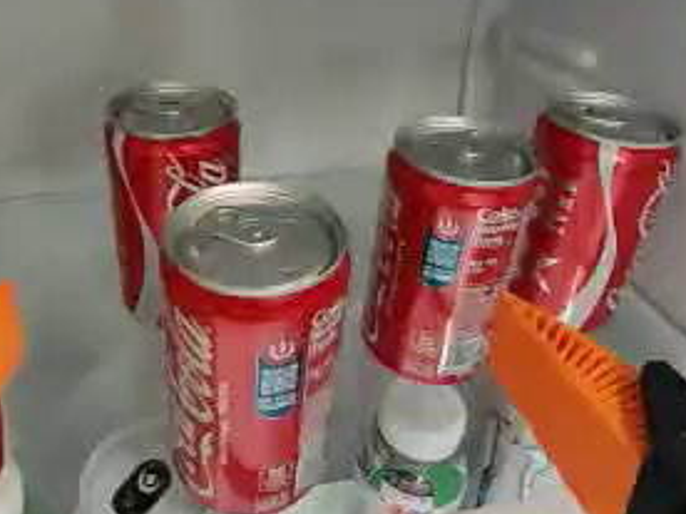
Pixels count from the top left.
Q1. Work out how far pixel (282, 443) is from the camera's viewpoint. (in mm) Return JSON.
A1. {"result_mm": 195}

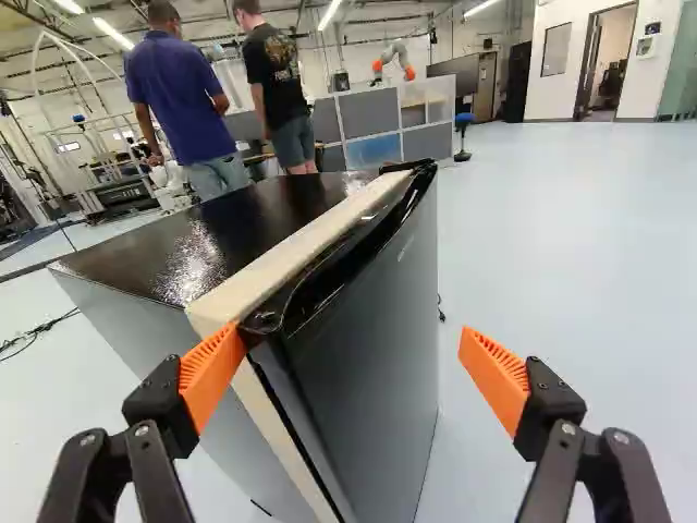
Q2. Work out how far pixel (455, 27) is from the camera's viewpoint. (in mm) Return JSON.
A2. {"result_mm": 6677}

